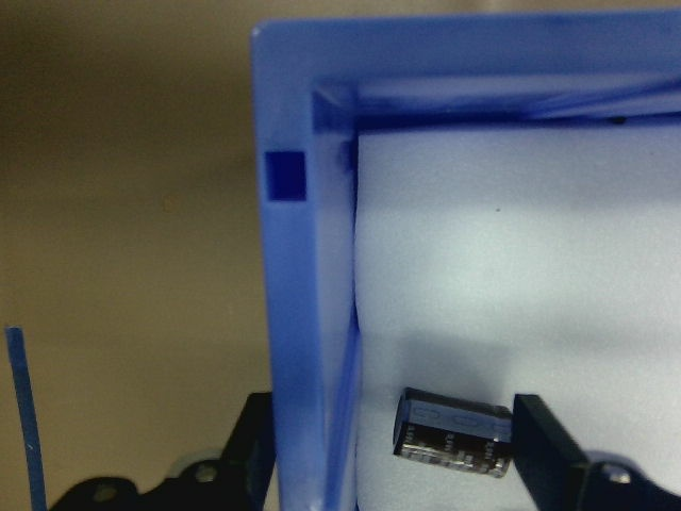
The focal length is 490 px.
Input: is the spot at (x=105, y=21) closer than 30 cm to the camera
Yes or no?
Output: yes
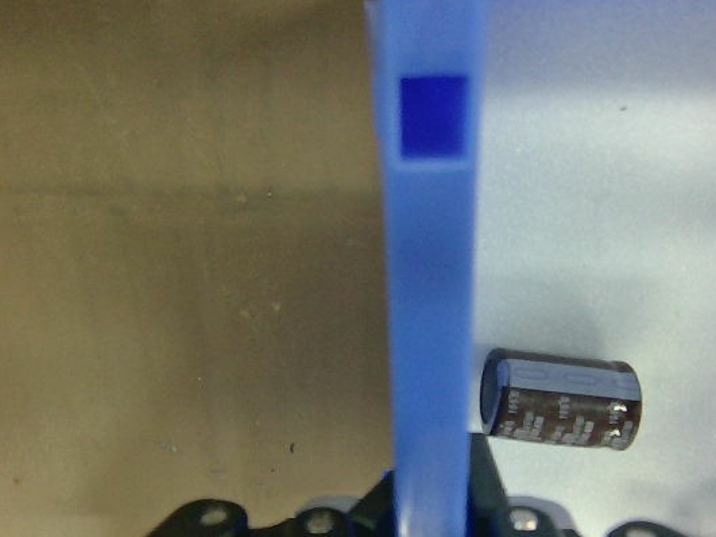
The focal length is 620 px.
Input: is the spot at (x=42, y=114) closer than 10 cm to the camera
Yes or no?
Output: no
